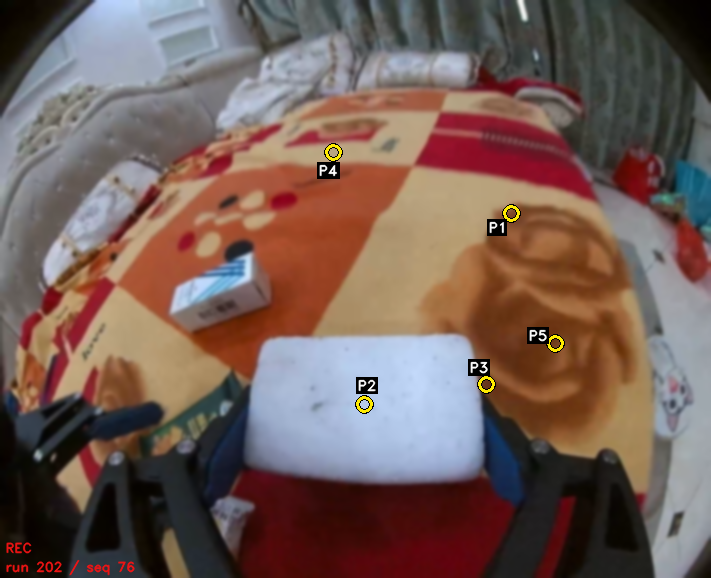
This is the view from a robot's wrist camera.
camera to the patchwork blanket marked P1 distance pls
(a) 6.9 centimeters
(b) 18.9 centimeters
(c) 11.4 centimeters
(b) 18.9 centimeters

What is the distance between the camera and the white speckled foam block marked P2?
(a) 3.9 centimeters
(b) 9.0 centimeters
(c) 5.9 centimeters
(b) 9.0 centimeters

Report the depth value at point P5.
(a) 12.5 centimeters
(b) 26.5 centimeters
(a) 12.5 centimeters

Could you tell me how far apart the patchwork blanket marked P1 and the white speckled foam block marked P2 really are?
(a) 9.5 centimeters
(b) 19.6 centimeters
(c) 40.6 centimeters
(b) 19.6 centimeters

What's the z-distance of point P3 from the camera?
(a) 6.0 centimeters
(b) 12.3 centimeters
(b) 12.3 centimeters

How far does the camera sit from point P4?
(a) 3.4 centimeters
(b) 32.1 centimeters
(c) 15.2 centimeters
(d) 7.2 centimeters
(b) 32.1 centimeters

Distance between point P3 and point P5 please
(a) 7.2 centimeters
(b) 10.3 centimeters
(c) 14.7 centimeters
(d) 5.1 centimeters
(d) 5.1 centimeters

